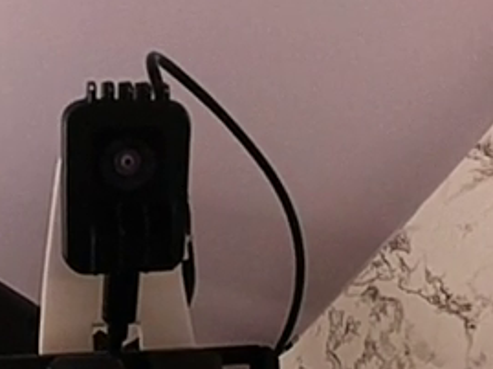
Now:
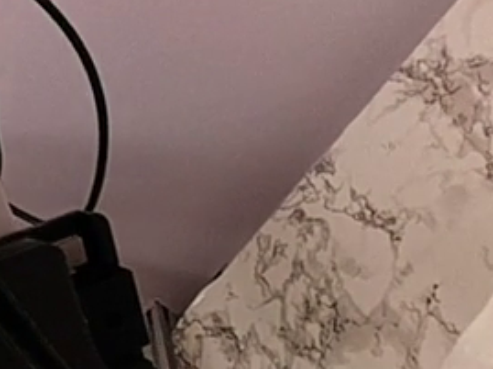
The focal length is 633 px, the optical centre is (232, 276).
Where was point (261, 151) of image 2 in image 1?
[335, 223]
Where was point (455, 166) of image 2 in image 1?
out of view
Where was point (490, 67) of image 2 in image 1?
out of view
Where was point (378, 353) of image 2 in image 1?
out of view
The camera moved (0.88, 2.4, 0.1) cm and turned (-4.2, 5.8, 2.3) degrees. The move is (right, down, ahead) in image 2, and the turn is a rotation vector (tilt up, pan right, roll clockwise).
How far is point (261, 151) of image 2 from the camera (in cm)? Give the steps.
Same point in image 1: (335, 223)
Lens distortion: small
With the camera's turn undone = (335, 223) rotated by (4.2, -5.8, -2.3) degrees = (268, 174)
Disparity in y = 174 - 151 = 23 px
Pixels from centre = 174 - 276 = -102 px
Depth = (focal length · move down - pixels from centre · move ahead) / disparity = (633 · 2.4 - (-102) · 0.1) / 23 = (1519.2 - (-10.2)) / 23 = 1529.4 / 23 = 66.5 cm
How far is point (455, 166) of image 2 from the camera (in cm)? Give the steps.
Same point in image 1: out of view, so can't triangulate
Depth ≈ 42.6 cm
